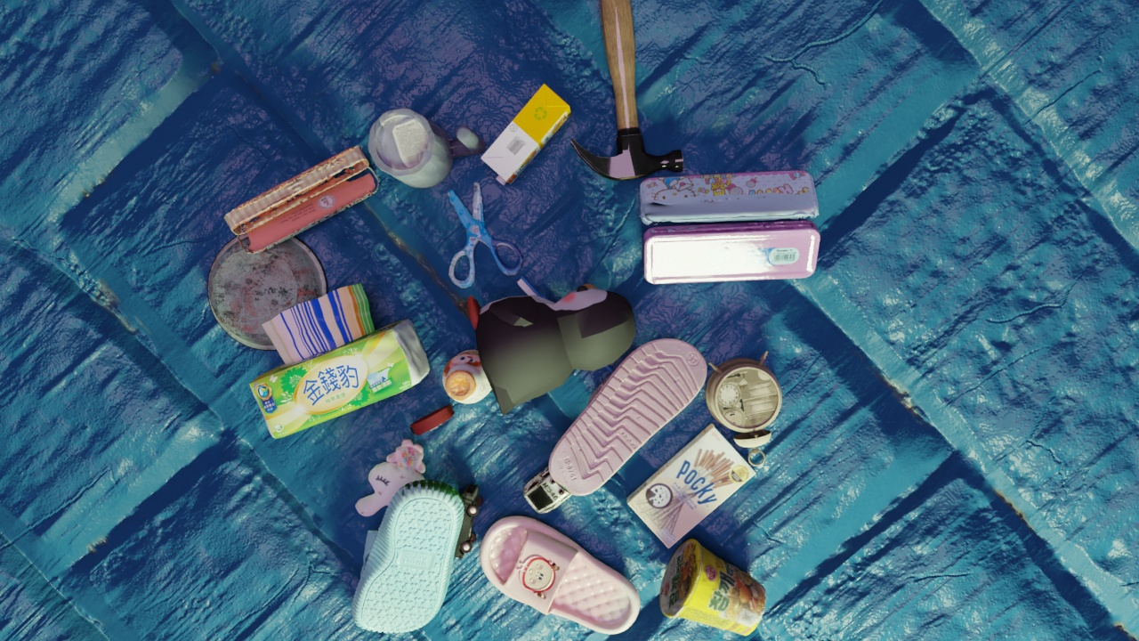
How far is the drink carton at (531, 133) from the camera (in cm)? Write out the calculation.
Edge pixels: (559, 96), (494, 172)
Real size across the line of sight ≈ 12.2 cm
Apparent size = √((559 − 494)² + (172 − 96)²) = 100 px
Focal length ≈ 820 px
Distance = focal length × real size / apparent size = 820 × 12.2 / 100 = 100.0 cm
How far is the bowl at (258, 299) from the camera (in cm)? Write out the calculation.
Edge pixels: (207, 292), (327, 292)
Real size across the line of sight ≈ 15.2 cm
Apparent size = 327 − 207 = 120 px
Distance = focal length × real size / apparent size = 820 × 15.2 / 120 = 103.9 cm
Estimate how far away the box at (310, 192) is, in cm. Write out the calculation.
Edge pixels: (235, 235), (370, 165)
Real size across the line of sight ≈ 18.5 cm
Apparent size = √((370 − 235)² + (235 − 165)²) = 152 px
Distance = focal length × real size / apparent size = 820 × 18.5 / 152 = 99.8 cm
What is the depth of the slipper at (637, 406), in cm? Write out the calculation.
Edge pixels: (554, 481), (692, 345)
Real size across the line of sight ≈ 24.1 cm
Apparent size = √((692 − 554)² + (481 − 345)²) = 194 px
Distance = focal length × real size / apparent size = 820 × 24.1 / 194 = 101.9 cm
